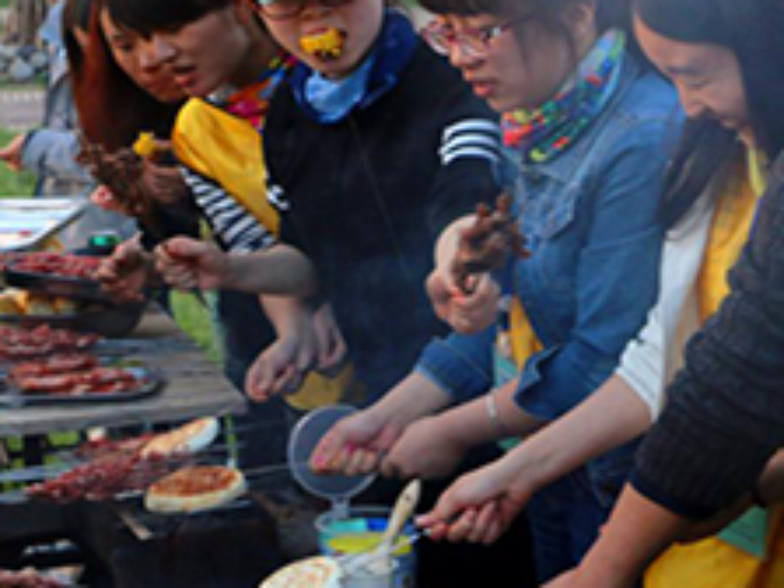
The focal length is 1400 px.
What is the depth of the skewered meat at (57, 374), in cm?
373.3
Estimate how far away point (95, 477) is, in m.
3.124
